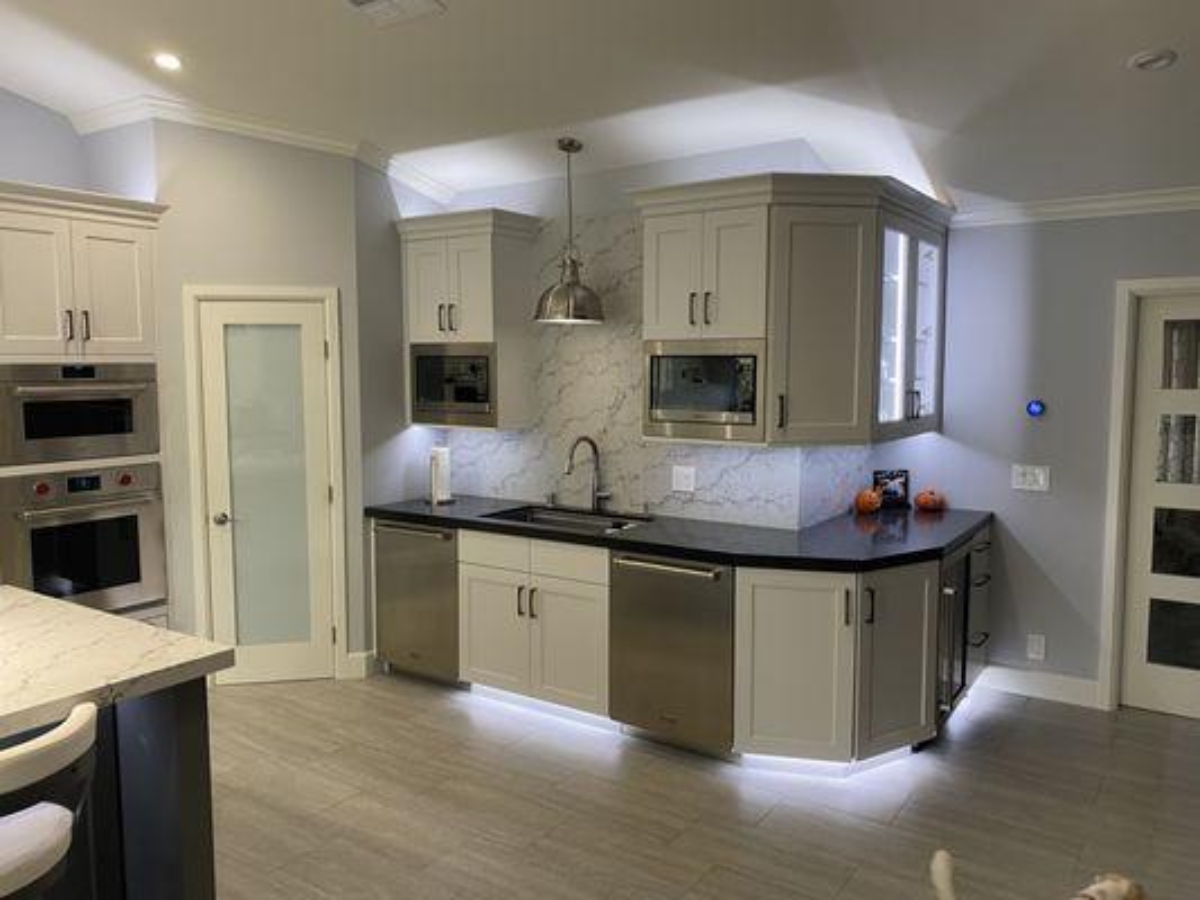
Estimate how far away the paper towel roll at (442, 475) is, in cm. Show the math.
Edges: (439, 446), (441, 504)
Real size ≈ 32.4 cm
Size in the image = √((441 - 439)² + (504 - 446)²) = 58 px
Focal length ≈ 880 px
Depth = focal length × real size / size in the image = 880 × 32.4 / 58 = 491.6 cm
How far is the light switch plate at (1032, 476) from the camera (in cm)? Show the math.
Edges: (1011, 478), (1050, 478)
Real size ≈ 19.4 cm
Size in the image = 1050 - 1011 = 39 px
Depth = focal length × real size / size in the image = 880 × 19.4 / 39 = 437.7 cm
